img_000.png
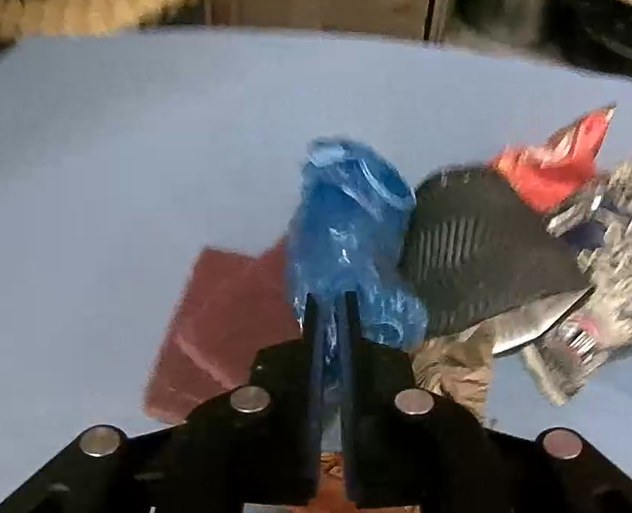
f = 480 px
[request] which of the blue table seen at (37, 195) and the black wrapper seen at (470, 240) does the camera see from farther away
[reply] The blue table
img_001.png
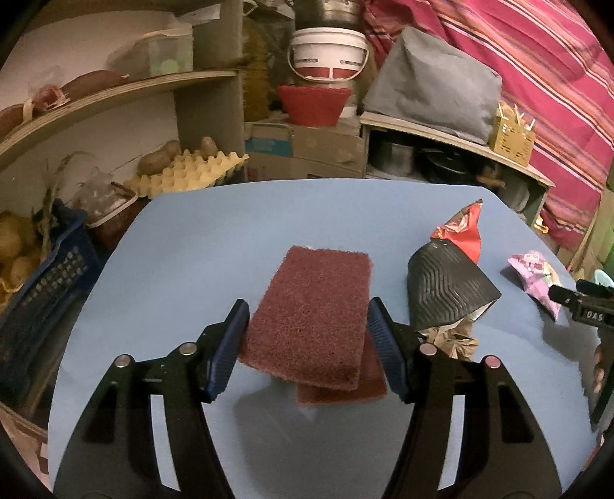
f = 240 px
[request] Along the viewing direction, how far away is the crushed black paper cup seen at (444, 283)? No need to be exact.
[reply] 168 mm
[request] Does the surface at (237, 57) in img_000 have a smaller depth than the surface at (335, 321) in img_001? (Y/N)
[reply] N
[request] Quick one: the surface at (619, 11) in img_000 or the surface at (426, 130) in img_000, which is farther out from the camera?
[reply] The surface at (619, 11) in img_000
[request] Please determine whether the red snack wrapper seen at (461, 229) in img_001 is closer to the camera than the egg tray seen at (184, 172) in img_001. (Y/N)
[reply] Y
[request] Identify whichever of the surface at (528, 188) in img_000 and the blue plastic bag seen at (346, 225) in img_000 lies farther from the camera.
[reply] The surface at (528, 188) in img_000
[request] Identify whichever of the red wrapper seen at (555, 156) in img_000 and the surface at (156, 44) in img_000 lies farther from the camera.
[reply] The surface at (156, 44) in img_000
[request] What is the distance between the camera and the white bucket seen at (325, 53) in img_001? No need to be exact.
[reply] 643 mm
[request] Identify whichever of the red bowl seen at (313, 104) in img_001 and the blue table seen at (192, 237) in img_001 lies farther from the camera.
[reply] The red bowl
